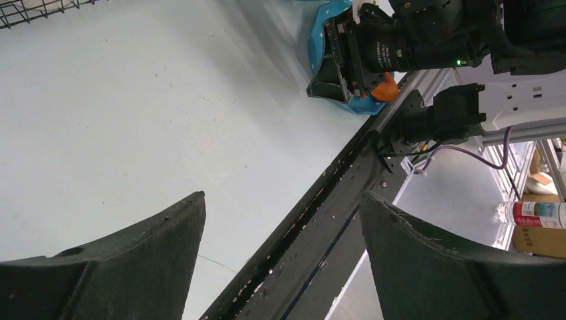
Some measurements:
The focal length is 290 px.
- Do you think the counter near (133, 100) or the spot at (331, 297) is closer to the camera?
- The counter near (133, 100).
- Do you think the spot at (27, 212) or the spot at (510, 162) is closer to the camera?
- The spot at (27, 212).
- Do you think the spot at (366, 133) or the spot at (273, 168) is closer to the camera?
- The spot at (273, 168).
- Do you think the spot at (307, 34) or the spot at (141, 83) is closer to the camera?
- The spot at (141, 83).
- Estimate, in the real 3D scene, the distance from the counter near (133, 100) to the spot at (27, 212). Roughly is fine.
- 0.14 metres.
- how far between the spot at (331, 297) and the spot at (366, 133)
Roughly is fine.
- 0.28 metres.
